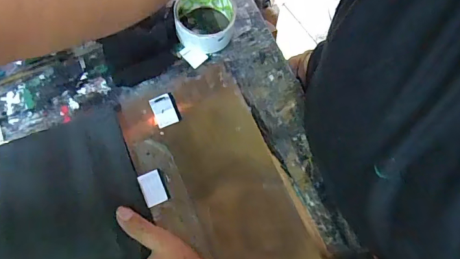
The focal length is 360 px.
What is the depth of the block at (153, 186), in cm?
43.9
